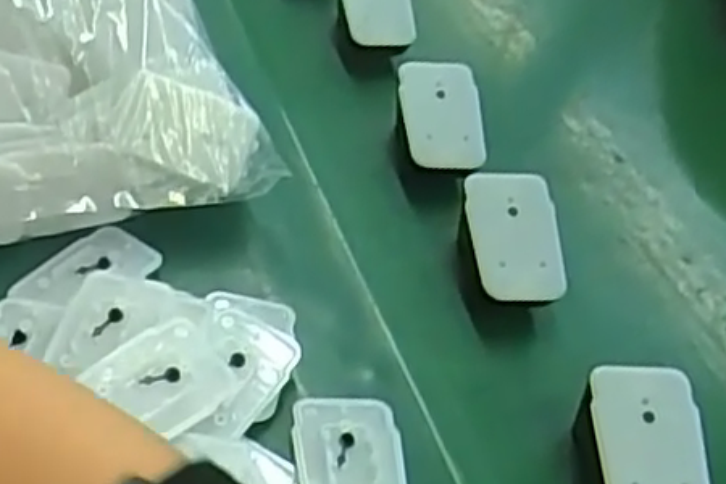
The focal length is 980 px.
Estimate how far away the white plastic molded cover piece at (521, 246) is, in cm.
47.4
